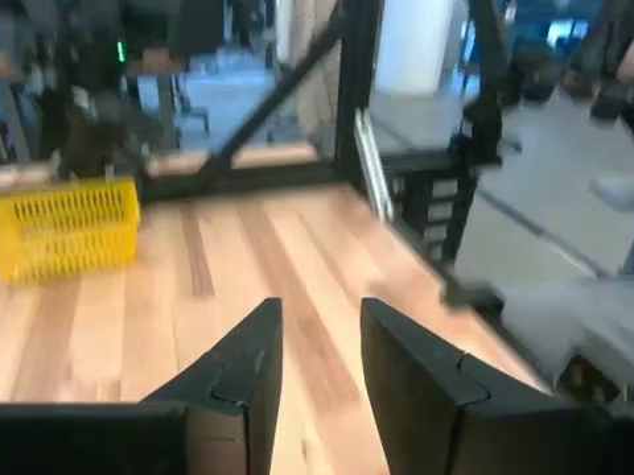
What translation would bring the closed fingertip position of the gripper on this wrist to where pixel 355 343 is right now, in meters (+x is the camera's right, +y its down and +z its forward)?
(0.031, 0.073, 0.266)

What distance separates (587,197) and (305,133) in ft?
5.900

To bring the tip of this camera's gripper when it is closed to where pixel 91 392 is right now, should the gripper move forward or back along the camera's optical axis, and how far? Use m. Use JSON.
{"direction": "forward", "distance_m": 0.203}

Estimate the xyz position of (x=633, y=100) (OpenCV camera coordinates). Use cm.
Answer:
(44.6, -19.3, 63.3)

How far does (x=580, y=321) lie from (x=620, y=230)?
2086 millimetres

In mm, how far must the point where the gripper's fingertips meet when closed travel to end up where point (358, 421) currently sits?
231

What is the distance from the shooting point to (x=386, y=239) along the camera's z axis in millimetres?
530

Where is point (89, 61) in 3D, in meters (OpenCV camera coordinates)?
(-0.211, -0.163, 0.381)

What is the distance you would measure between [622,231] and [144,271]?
2620 mm

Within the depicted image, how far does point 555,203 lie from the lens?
2603 mm

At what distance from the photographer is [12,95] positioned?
5.048 feet

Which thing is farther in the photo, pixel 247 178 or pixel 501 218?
pixel 501 218

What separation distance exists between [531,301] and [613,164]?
3.127 m

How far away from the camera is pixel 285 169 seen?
65.5 centimetres

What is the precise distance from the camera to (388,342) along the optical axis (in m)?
0.085

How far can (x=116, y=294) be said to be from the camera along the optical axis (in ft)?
1.354

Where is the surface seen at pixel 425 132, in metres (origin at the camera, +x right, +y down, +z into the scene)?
(0.838, -0.814, 3.391)

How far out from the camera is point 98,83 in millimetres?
392

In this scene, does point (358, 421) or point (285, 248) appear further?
point (285, 248)

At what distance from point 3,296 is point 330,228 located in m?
0.365

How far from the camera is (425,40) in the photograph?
383.0cm

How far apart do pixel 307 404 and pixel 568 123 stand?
4.519 meters

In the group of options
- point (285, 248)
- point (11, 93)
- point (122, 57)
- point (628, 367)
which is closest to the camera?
point (628, 367)

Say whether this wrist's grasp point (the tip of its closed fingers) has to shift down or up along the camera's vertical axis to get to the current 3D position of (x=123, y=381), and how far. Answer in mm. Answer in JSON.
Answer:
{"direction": "down", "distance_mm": 94}

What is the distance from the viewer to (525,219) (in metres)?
2.424

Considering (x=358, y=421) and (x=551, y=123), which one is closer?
(x=358, y=421)

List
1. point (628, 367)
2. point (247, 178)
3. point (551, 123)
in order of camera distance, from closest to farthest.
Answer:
point (628, 367), point (247, 178), point (551, 123)
